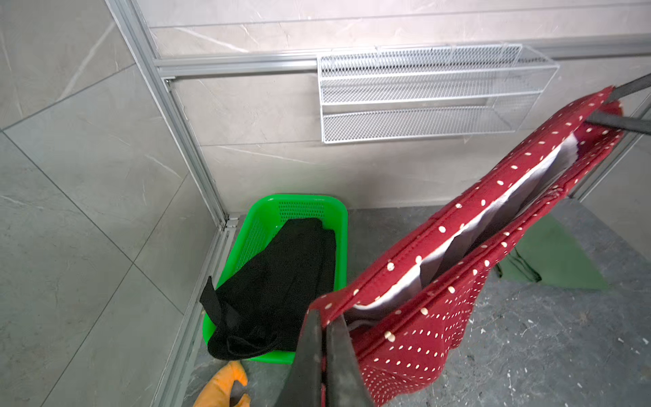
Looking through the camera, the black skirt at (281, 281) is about 55 centimetres away.
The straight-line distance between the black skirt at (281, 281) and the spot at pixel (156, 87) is 50 centimetres.
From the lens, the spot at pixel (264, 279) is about 55 centimetres away.
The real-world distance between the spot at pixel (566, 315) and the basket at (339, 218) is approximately 54 centimetres.
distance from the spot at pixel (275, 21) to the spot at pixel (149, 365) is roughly 70 centimetres
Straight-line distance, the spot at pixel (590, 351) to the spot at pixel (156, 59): 105 centimetres.
